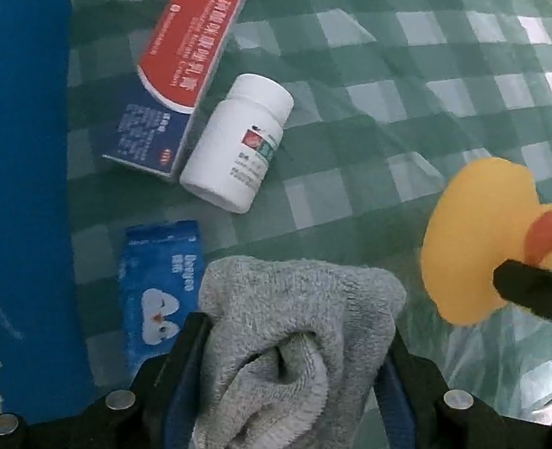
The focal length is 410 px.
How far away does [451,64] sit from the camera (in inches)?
9.76

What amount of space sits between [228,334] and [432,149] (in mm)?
195

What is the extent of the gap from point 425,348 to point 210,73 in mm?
208

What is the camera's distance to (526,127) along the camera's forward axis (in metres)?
0.251

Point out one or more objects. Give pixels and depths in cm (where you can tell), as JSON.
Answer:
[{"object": "blue tissue pack", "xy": [160, 294], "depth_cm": 19.6}, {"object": "duck", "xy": [494, 248]}, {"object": "rolled grey sock", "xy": [296, 360], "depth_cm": 9.0}, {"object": "white pill bottle", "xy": [240, 142], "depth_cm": 20.5}, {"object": "blue cardboard box", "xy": [18, 142], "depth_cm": 15.1}]

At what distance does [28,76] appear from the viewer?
162mm

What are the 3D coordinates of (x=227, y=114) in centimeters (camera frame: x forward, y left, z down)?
(20.8, 2.6, -5.8)

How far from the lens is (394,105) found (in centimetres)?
24.2

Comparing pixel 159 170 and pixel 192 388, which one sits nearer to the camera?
pixel 192 388

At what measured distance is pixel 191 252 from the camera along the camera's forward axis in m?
0.203

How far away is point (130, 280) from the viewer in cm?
19.5

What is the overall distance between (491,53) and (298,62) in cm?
14.9

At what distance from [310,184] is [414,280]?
84 mm

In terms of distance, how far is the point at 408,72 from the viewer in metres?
0.245

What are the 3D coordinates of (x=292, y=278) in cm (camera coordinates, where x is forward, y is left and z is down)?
(10.1, -0.4, 1.4)

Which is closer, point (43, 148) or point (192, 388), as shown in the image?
point (192, 388)

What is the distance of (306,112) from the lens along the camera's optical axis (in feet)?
0.778
